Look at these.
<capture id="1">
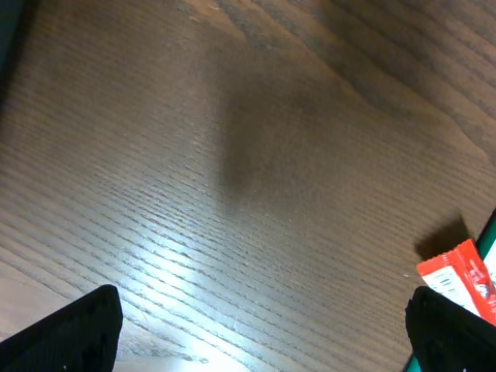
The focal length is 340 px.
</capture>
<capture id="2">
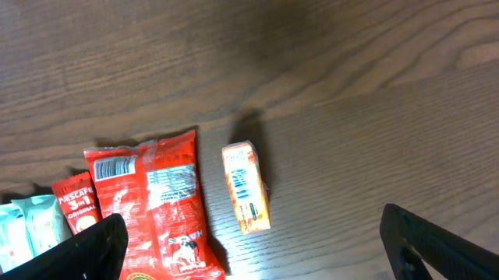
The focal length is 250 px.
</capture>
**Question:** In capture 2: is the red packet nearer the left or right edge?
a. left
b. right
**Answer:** a

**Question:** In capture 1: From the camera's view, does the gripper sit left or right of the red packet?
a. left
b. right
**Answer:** a

